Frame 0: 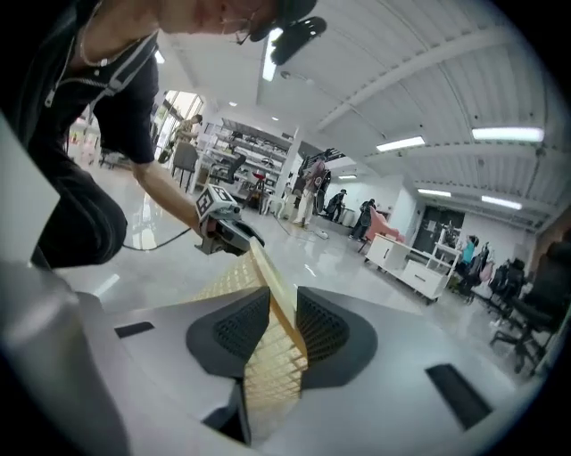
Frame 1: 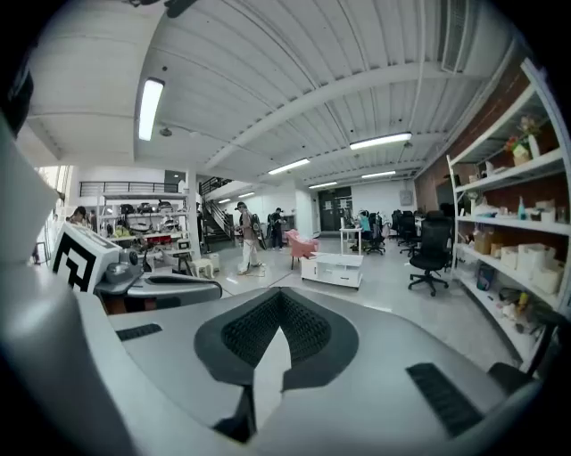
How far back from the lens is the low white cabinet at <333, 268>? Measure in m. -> 2.07
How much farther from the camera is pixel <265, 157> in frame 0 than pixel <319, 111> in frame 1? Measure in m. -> 1.39
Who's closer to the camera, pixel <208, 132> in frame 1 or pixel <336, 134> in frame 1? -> pixel <208, 132> in frame 1
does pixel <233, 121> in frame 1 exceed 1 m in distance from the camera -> Yes
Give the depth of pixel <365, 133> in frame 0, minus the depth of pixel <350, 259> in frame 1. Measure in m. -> 0.92
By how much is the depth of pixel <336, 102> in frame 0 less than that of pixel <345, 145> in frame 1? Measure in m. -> 0.67
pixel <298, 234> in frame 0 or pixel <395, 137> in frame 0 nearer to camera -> pixel <298, 234> in frame 0
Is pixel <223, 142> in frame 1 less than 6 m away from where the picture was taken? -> Yes
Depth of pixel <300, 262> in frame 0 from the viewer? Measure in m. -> 1.09
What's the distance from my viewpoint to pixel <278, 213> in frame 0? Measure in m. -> 2.93
